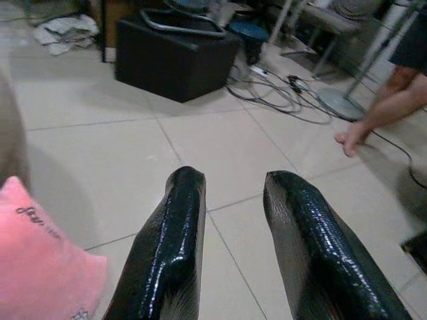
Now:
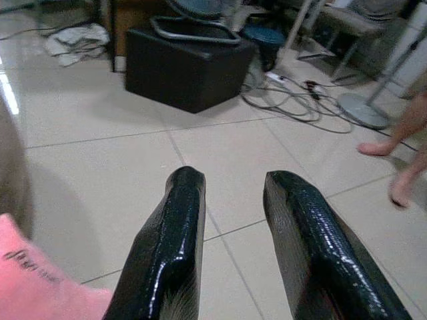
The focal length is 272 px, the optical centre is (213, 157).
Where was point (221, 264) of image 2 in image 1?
[209, 237]
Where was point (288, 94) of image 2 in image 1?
[271, 87]
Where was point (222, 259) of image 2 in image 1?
[209, 232]
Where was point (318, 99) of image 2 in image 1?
[299, 92]
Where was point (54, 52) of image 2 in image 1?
[44, 41]
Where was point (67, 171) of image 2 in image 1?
[61, 152]
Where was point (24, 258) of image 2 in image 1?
[33, 214]
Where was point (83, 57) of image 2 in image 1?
[73, 47]
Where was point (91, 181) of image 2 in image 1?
[84, 162]
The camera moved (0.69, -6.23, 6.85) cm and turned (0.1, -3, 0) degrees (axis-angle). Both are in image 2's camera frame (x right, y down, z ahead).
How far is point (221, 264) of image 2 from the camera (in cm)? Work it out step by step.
Same point in image 1: (209, 237)
Lens distortion: small
Without the rotation = (209, 237) rotated by (-0.1, 3, 0) degrees = (223, 238)
Disparity in y = 238 - 264 = -26 px
Pixels from centre = 238 - 157 = 81 px
Depth = (focal length × move down - pixels from centre × move ahead) / disparity = (272 × (-6.23) - 81 × 6.85) / (-26) = (-1694.56 - 554.85) / (-26) = -2249.41 / (-26) = 86.5 cm
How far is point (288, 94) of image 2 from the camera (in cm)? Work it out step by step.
Same point in image 1: (271, 87)
Lens distortion: small
Without the rotation = (271, 87) rotated by (-0.1, 3, 0) degrees = (286, 87)
Disparity in y = 87 - 94 = -7 px, too small to triangulate
Depth by eye ≈ 161.0 cm
